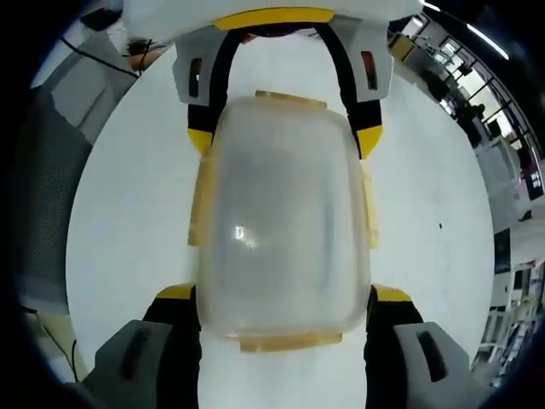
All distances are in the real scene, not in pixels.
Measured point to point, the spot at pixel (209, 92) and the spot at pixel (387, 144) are 26.4 cm apart.
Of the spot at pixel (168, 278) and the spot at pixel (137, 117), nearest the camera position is the spot at pixel (168, 278).
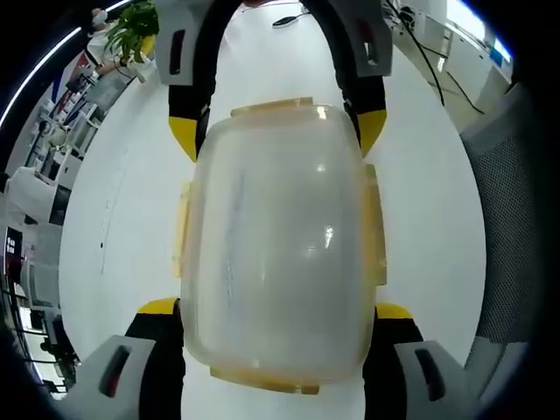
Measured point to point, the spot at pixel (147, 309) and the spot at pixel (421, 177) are 24.7 cm apart.
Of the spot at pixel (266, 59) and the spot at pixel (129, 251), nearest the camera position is the spot at pixel (129, 251).
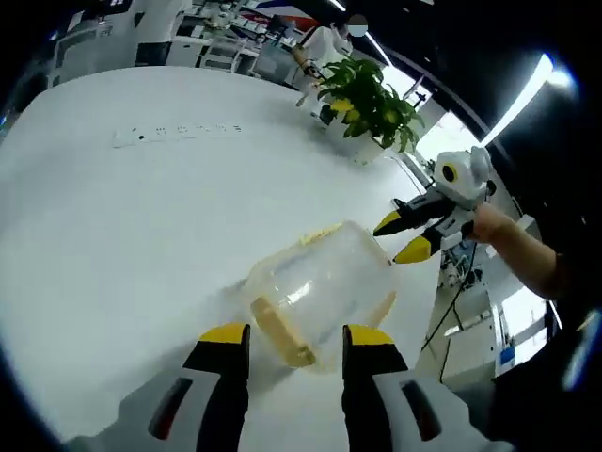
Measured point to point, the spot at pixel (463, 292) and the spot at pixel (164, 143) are 471.8 cm apart.
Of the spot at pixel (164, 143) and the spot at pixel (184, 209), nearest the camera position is the spot at pixel (184, 209).
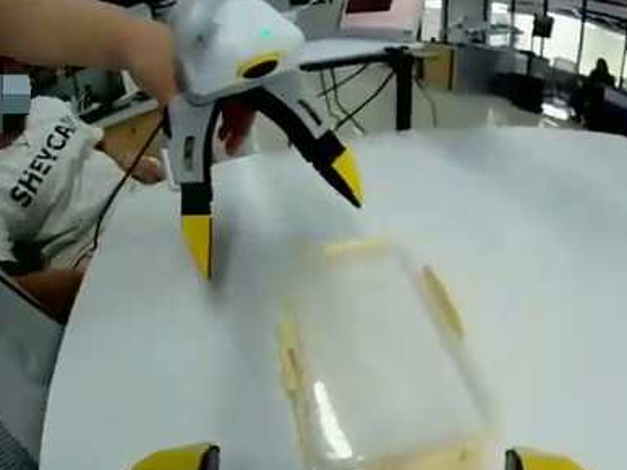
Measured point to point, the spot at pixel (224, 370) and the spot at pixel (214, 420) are 3.6 cm apart.
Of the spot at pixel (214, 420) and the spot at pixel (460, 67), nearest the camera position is the spot at pixel (214, 420).
